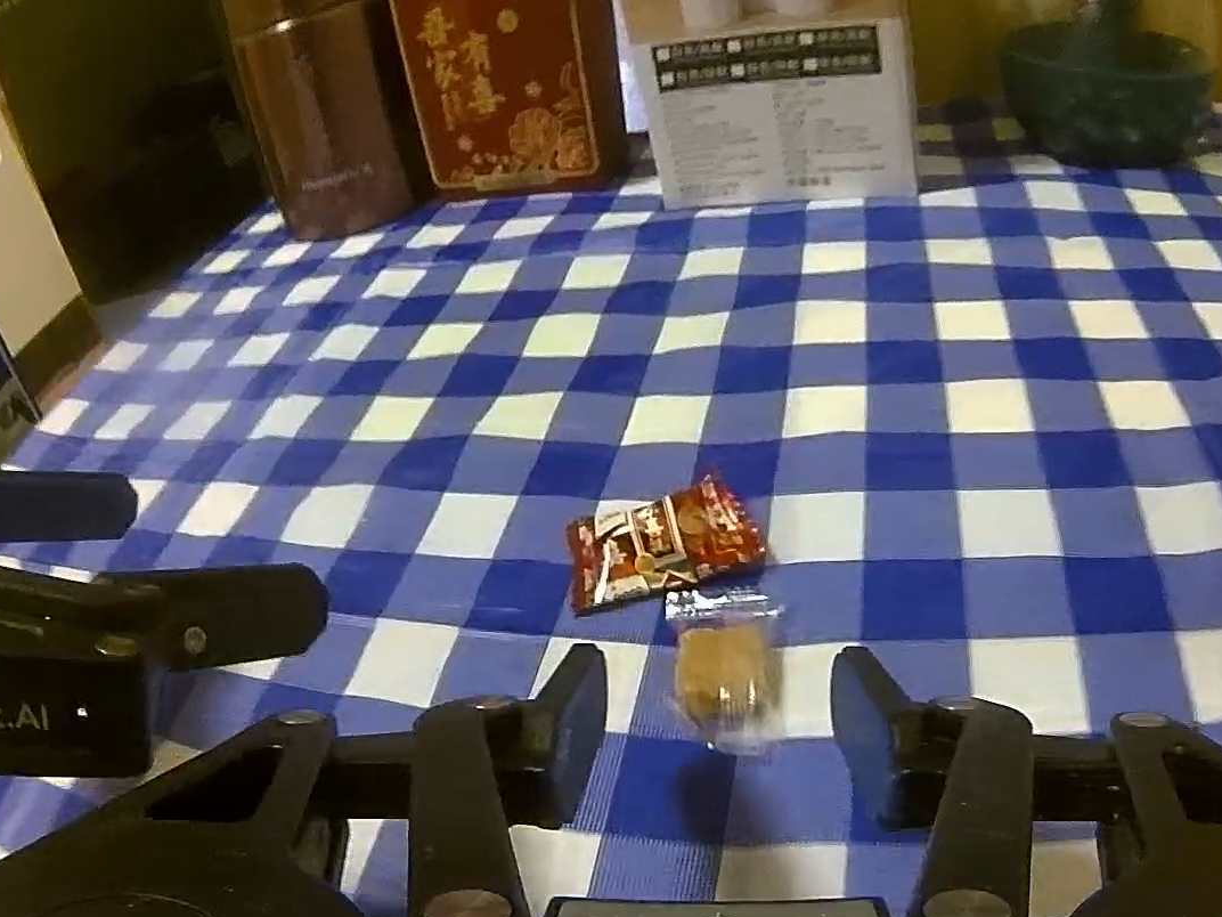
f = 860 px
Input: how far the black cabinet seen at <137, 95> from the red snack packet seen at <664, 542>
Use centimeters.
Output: It comes to 72.4 centimeters.
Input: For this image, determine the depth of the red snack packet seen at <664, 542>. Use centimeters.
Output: 23.6 centimeters or so.
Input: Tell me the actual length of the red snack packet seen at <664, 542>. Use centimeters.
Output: 5.3 centimeters, roughly.
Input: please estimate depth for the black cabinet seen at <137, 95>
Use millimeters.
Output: Roughly 597 millimeters.
